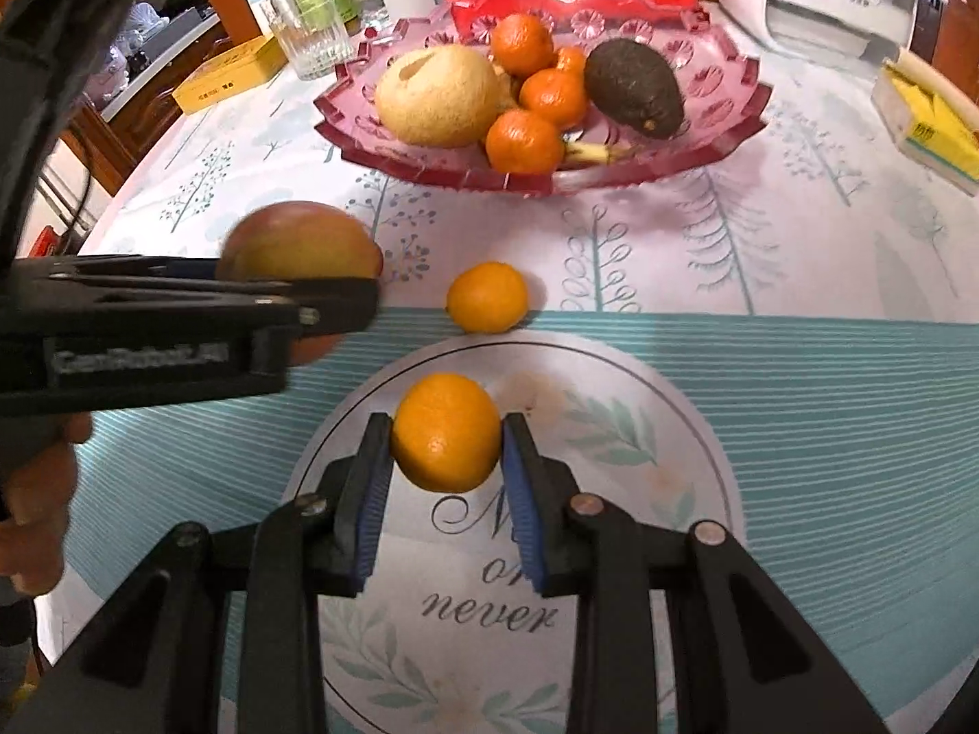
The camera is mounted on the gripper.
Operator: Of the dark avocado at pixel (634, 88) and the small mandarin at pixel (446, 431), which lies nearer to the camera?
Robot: The small mandarin.
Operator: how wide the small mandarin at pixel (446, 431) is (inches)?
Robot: 1.2 inches.
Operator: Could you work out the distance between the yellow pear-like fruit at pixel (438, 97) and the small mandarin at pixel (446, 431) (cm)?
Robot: 16.5 centimeters.
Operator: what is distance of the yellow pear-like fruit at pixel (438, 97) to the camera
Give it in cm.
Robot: 19.3 centimeters.
